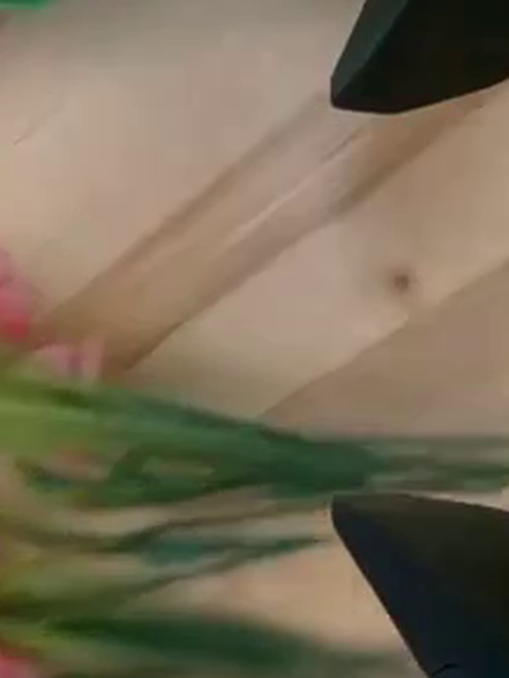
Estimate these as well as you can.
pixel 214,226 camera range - 0.19 m.
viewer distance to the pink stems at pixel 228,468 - 0.20 m.
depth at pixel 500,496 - 0.21 m.
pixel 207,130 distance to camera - 0.18 m.
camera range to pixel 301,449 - 0.20 m.
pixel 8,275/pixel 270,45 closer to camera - Pixel 270,45.
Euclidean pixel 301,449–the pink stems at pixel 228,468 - 0.02 m.
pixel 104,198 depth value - 0.19 m.
